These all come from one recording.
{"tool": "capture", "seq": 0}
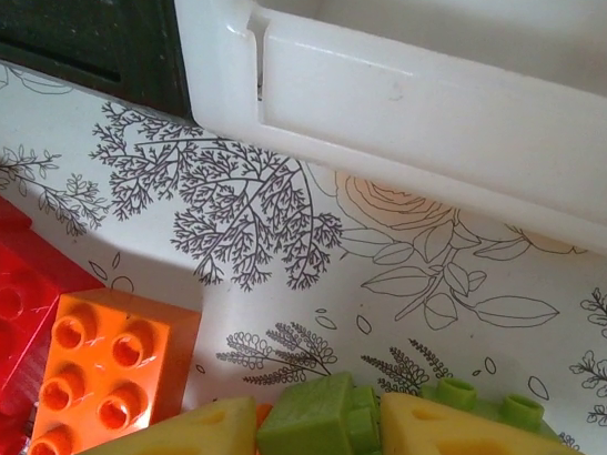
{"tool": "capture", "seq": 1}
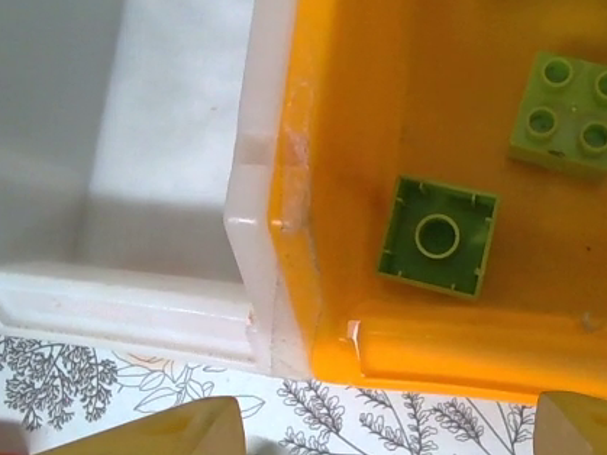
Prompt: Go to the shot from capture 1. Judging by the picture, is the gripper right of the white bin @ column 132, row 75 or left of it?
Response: right

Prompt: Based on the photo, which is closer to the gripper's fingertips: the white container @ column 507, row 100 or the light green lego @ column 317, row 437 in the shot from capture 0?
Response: light green lego

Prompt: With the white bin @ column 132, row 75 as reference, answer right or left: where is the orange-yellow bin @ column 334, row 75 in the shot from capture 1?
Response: right

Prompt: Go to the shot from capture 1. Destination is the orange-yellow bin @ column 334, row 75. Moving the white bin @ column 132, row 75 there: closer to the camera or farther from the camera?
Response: closer

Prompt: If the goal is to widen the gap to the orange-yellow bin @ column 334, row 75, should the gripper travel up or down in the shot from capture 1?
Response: down

